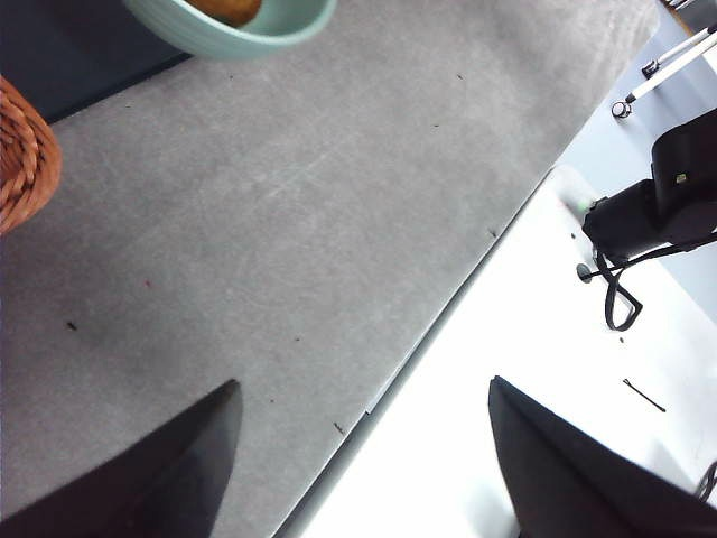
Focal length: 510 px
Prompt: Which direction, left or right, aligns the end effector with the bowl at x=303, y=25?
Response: left

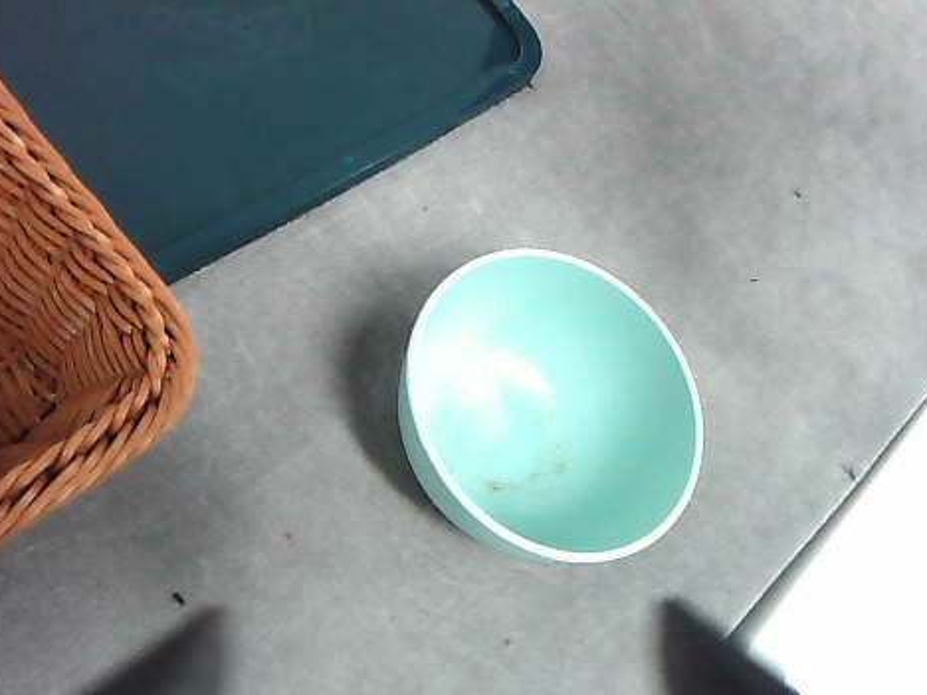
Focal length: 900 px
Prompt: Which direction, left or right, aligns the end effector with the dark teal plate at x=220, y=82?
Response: left

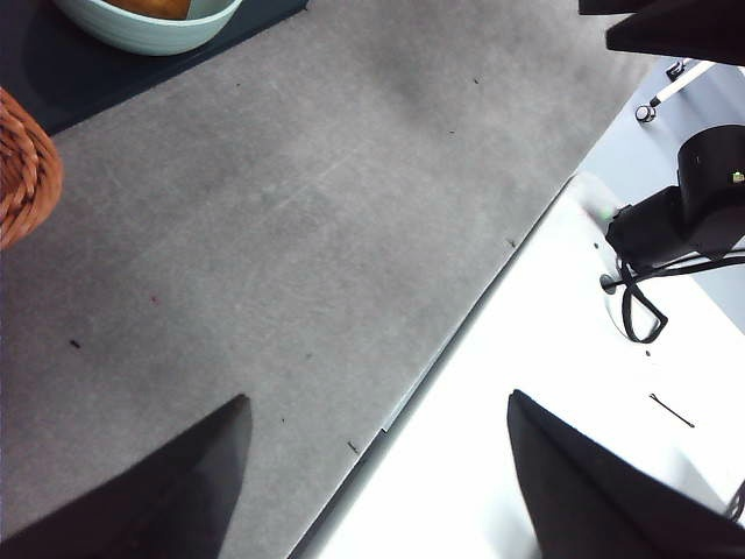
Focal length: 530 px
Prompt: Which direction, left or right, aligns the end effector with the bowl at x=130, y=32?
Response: left

